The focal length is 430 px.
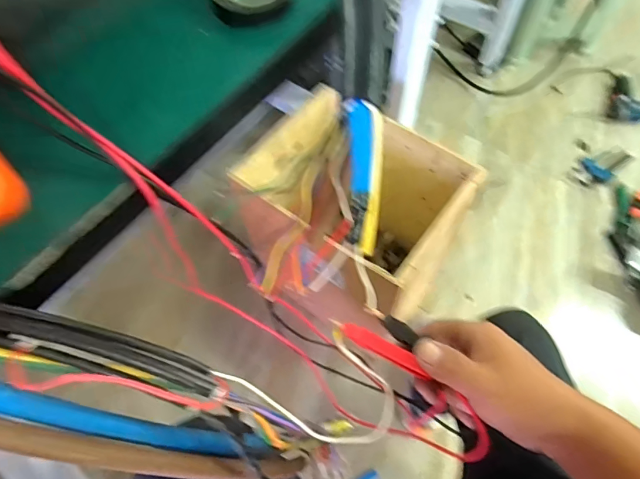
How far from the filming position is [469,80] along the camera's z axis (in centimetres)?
160.8

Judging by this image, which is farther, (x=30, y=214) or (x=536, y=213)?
(x=536, y=213)

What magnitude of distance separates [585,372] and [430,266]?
1.635 ft

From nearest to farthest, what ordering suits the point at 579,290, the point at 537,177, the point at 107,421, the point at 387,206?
the point at 107,421
the point at 387,206
the point at 579,290
the point at 537,177

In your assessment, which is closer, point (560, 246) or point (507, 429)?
point (507, 429)

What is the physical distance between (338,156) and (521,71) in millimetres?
1592

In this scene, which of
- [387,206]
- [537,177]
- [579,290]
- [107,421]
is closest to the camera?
[107,421]

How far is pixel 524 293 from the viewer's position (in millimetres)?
1181

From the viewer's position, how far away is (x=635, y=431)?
29.2 centimetres

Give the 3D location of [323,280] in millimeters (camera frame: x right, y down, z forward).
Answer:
(4, 37, 392)

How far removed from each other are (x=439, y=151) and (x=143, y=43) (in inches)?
21.75

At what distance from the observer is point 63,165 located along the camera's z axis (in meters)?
0.322

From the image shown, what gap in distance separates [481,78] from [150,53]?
1.490 meters

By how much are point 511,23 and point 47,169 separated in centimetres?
155.6

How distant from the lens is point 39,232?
0.302m

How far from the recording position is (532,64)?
160.3 centimetres

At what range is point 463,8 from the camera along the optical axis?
151.7cm

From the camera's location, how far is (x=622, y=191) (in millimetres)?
1273

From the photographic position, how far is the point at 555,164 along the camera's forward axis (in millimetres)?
1373

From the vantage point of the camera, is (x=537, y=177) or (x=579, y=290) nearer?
(x=579, y=290)

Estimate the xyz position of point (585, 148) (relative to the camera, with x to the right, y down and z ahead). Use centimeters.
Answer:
(88.0, -30.2, 140.7)

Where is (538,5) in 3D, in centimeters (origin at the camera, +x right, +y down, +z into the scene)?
(75.6, -80.8, 147.7)

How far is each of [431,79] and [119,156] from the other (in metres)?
1.488
